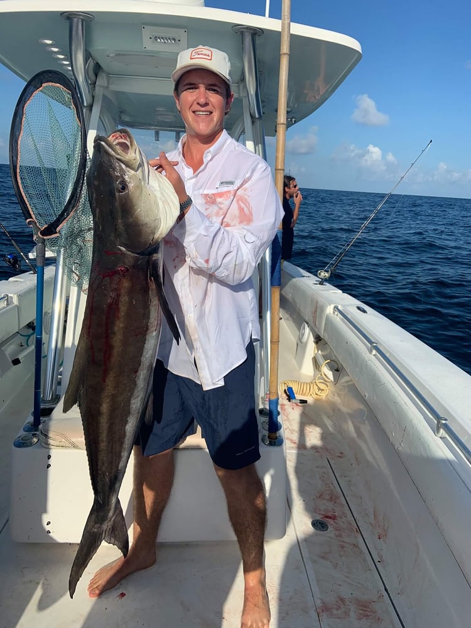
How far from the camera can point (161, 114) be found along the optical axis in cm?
439

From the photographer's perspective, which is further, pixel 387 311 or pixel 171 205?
pixel 387 311

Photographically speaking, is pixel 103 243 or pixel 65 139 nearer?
pixel 103 243

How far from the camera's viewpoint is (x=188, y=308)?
2.10m

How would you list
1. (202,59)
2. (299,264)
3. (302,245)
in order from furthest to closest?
(302,245) → (299,264) → (202,59)

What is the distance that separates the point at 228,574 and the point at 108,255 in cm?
196

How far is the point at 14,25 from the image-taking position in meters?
2.73

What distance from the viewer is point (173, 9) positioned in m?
2.53

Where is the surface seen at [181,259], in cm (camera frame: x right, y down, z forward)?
(-25, -26, 208)

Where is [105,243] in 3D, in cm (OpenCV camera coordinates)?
(-51, -28, 175)

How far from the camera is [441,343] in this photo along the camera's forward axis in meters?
8.78

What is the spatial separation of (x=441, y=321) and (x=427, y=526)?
27.8 ft

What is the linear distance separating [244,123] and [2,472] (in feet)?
10.5

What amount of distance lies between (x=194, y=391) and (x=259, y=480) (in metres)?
0.61

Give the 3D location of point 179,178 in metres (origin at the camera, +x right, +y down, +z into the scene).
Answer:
(-0.22, -0.53, 1.74)

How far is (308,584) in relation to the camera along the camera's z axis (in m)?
2.51

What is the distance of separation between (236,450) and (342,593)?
107 centimetres

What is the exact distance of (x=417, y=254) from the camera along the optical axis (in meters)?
18.2

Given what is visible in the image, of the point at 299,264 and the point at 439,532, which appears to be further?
the point at 299,264

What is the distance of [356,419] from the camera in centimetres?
378

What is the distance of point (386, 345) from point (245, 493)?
176 centimetres

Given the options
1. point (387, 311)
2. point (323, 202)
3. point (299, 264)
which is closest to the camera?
point (387, 311)

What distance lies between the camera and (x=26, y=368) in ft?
16.1
